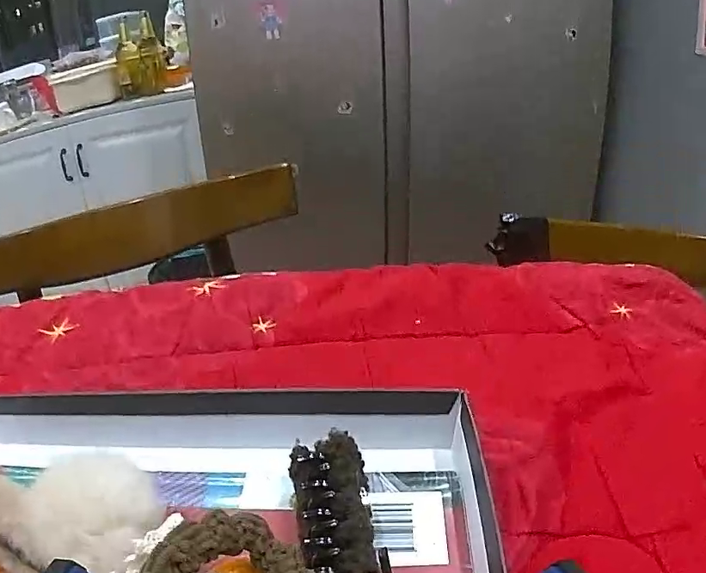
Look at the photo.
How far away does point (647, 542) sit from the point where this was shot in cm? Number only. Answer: 20.8
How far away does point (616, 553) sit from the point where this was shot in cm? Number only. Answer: 20.4
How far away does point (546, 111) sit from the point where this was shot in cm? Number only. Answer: 109.3
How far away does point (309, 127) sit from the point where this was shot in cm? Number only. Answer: 109.6
